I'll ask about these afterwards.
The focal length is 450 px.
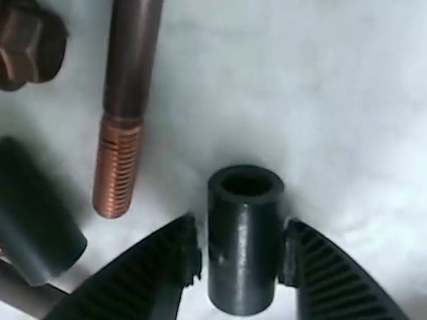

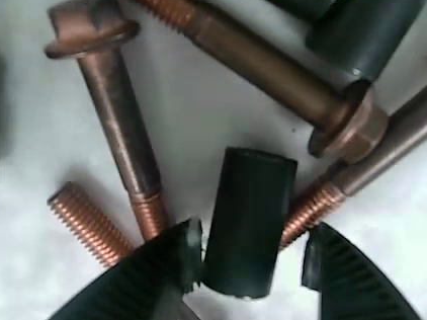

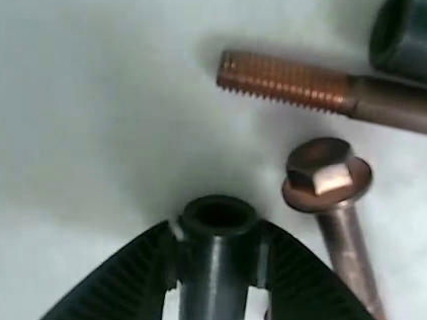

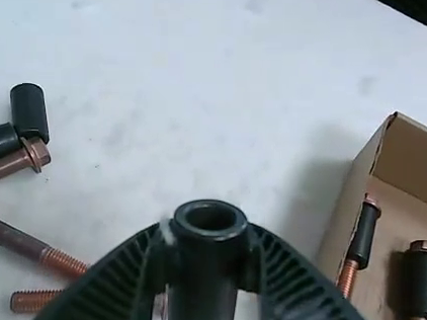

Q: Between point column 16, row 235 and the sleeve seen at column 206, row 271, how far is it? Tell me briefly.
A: Just about 130 mm.
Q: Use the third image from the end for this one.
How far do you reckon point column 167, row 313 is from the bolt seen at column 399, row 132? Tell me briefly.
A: Around 69 mm, point to point.
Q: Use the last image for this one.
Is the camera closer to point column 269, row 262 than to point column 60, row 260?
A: yes
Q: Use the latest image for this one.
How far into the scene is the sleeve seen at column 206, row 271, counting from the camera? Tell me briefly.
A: Somewhere near 118 mm.
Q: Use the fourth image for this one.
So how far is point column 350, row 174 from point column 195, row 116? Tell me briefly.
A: approx 104 mm
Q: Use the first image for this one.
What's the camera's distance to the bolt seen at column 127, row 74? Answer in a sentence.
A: Its depth is about 100 mm.
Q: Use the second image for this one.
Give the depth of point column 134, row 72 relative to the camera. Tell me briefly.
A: Roughly 112 mm.
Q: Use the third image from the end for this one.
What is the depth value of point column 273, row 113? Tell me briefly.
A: Roughly 114 mm from the viewpoint.
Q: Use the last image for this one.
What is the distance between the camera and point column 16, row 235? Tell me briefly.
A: Looks like 213 mm.
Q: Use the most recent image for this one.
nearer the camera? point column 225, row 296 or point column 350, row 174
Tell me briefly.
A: Point column 225, row 296.
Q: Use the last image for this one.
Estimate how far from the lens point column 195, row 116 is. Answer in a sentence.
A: I'd estimate 292 mm.
